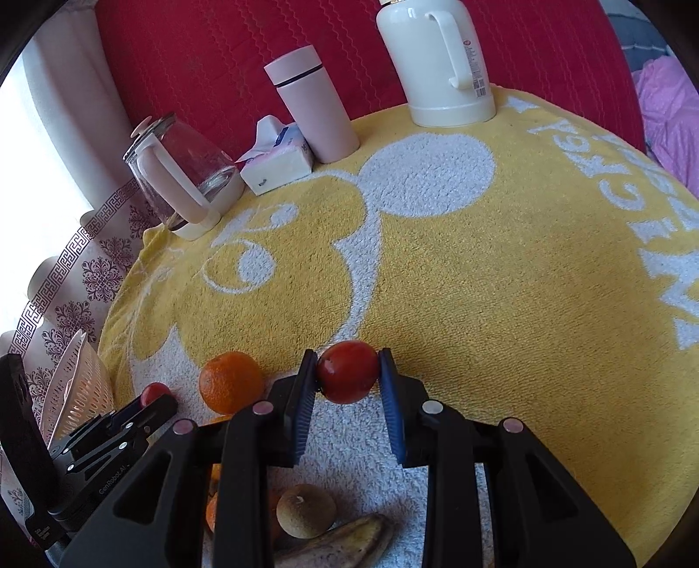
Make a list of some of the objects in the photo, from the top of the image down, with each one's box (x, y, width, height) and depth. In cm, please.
pink tumbler: [264, 45, 96, 118]; 23.3 cm
glass kettle: [123, 113, 122, 127]; 28.5 cm
tissue pack: [241, 124, 73, 71]; 30.5 cm
orange fruit: [198, 351, 66, 64]; 12.8 cm

